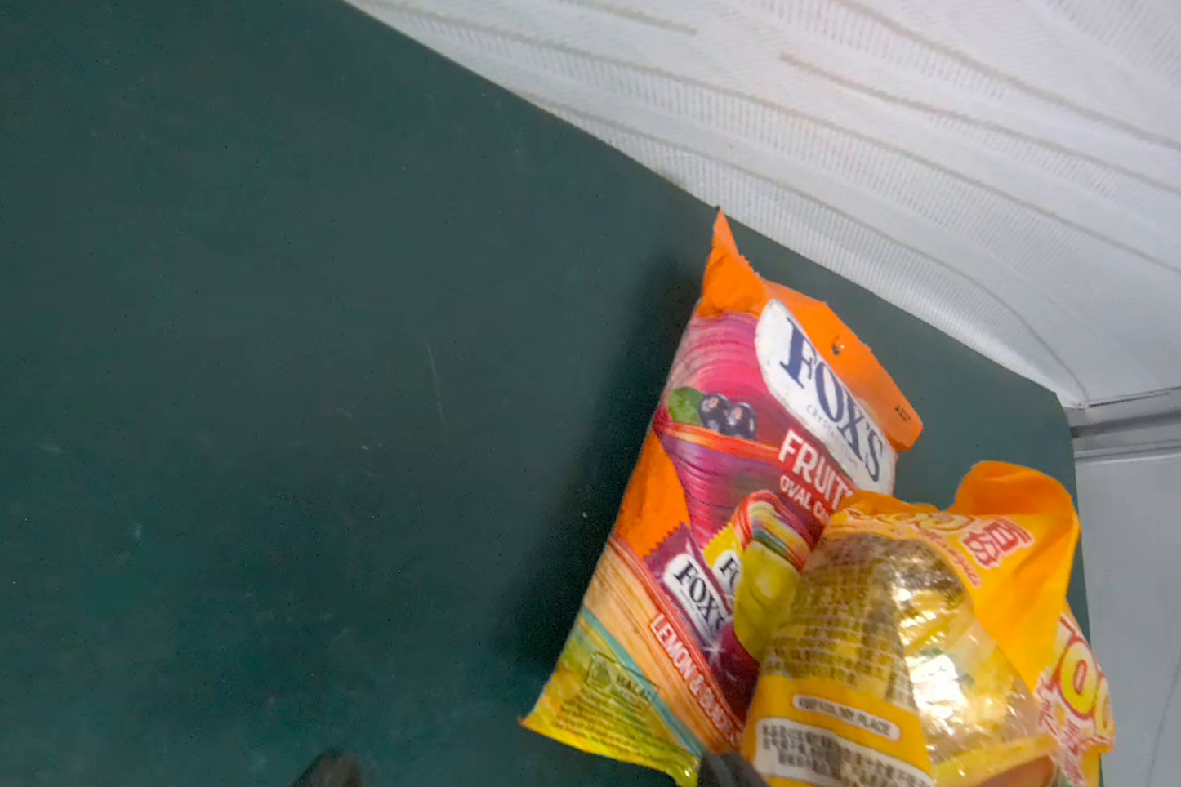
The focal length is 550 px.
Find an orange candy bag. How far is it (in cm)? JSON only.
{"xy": [782, 425], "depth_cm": 17.0}
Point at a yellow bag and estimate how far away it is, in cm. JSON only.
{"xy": [956, 578], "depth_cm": 14.7}
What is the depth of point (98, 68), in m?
0.13
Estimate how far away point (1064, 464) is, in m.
0.34
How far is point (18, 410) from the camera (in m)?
0.11
